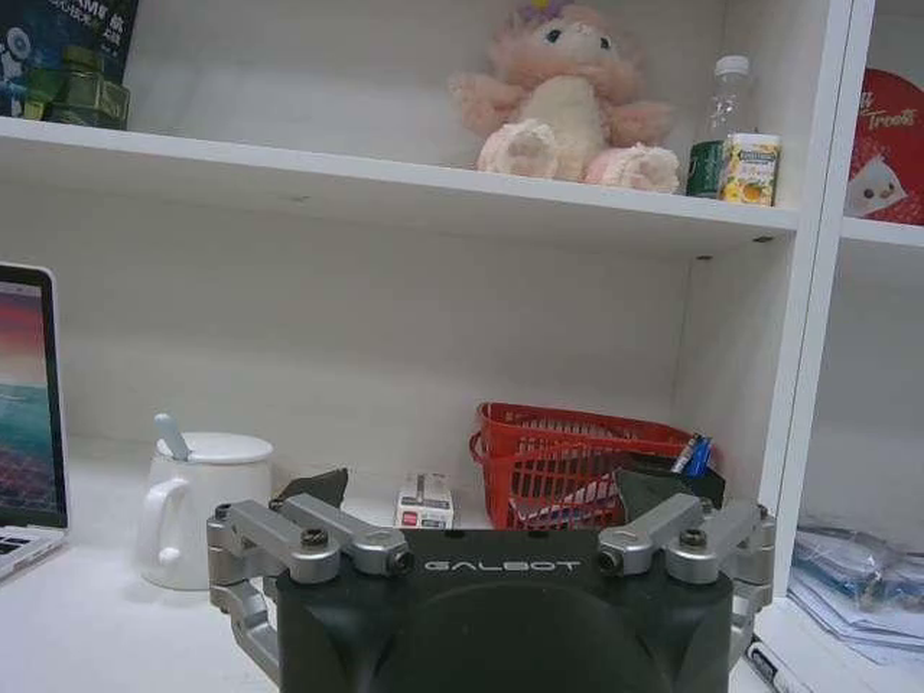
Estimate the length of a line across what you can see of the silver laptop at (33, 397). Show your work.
Physical size ≈ 20.9 cm
Edges: (33, 267), (33, 560)
Size in pixels = 560 - 267 = 293 px
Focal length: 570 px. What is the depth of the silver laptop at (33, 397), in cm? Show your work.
Distance = focal length · physical size / size in pixels = 570 · 20.9 / 293 = 40.7 cm
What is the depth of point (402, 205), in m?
0.593
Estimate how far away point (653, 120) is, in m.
0.619
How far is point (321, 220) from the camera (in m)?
0.735
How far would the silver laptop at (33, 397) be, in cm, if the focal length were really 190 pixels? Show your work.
Distance = focal length · physical size / size in pixels = 190 · 20.9 / 293 = 13.6 cm
